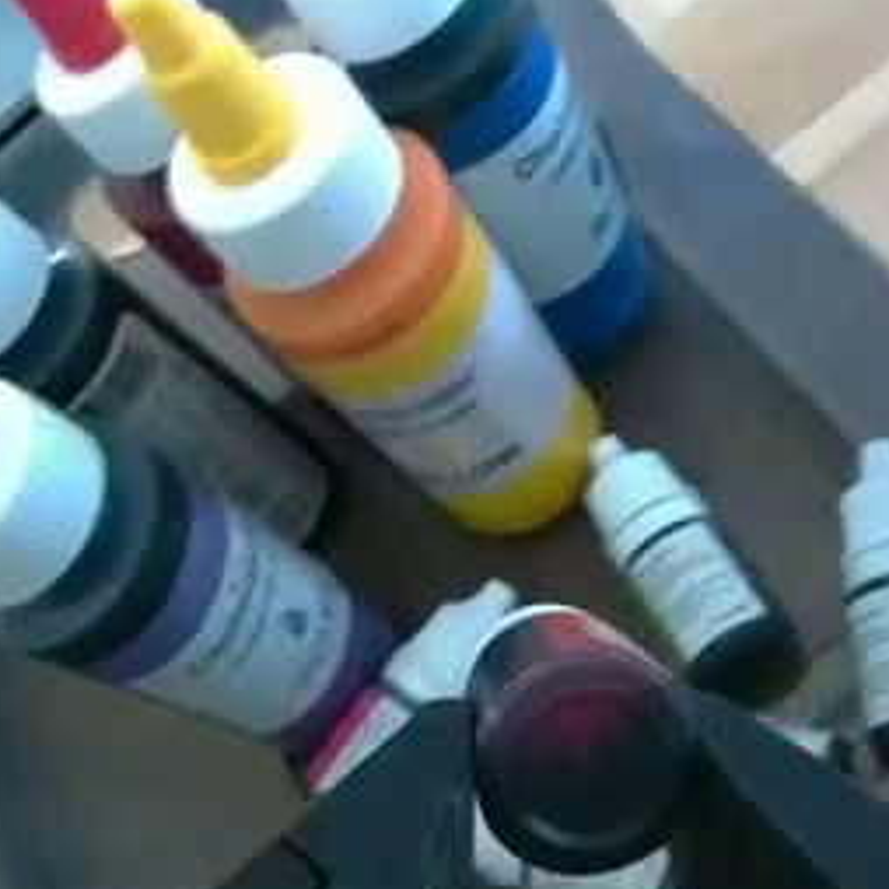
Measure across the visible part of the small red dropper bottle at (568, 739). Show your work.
Physical span: about 1.7 cm
Edge pixels: (472, 743), (686, 735)
Span in the image = sqrt((686 - 472)^2 + (743 - 735)^2) = 214 px
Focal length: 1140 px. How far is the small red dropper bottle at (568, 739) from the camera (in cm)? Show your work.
Distance = focal length * physical span / span in the image = 1140 * 1.7 / 214 = 9.1 cm
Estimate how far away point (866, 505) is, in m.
0.177
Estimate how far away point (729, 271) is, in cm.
22.2
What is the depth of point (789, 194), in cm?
22.2
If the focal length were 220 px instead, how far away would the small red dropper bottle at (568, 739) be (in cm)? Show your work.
Distance = focal length * physical span / span in the image = 220 * 1.7 / 214 = 1.7 cm
